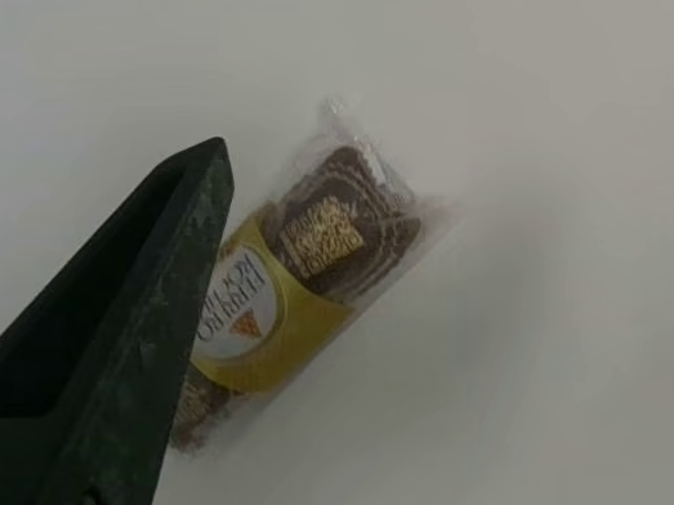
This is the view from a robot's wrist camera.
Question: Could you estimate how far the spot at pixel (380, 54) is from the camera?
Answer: Maybe 27.0 cm.

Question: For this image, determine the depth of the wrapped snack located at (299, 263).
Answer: Somewhere near 25.5 cm.

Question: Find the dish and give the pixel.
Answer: I can't find the dish in this picture.

